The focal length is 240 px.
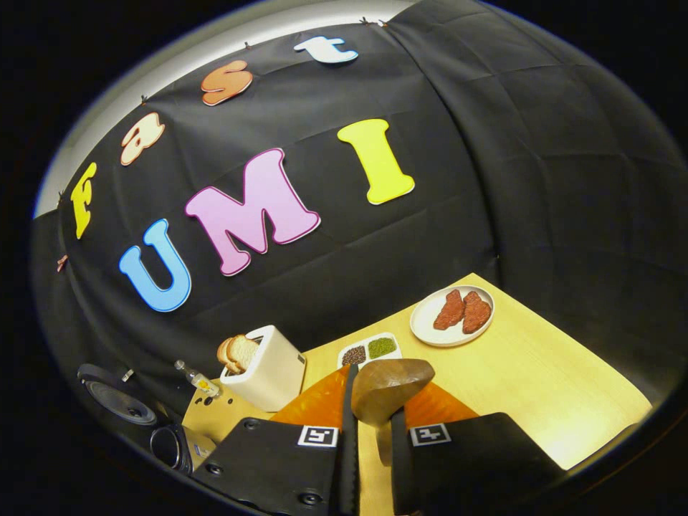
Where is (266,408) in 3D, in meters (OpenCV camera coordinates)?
(-0.200, 0.403, 0.415)

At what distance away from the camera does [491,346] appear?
1.155ft

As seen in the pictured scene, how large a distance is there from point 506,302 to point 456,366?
0.22 metres

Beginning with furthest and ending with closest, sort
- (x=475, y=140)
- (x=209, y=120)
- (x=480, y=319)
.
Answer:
(x=475, y=140) > (x=209, y=120) > (x=480, y=319)

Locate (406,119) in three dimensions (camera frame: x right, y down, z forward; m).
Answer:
(0.201, -0.557, 0.647)

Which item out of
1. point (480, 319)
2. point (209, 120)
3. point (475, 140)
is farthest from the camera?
point (475, 140)

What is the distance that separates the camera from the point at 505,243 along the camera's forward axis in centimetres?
73.9

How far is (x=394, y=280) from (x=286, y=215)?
1.371 feet

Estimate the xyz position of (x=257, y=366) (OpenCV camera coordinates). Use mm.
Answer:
(-191, 257, 414)

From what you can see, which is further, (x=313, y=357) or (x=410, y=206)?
(x=410, y=206)

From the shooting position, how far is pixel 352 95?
60.8 centimetres

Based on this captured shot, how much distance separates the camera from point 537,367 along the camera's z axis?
0.24 meters

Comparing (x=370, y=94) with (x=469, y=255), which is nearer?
(x=370, y=94)

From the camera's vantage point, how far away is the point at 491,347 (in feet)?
1.15

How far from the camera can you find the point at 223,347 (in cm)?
43.5

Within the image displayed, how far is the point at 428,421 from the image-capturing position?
0.07 metres

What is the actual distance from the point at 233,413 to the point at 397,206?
0.90m

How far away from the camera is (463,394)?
287 millimetres

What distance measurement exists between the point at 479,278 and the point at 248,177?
2.480 ft

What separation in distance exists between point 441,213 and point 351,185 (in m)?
0.33

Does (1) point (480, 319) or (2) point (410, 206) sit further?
(2) point (410, 206)

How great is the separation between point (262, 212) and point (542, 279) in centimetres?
103.3

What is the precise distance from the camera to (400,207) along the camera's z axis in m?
0.70
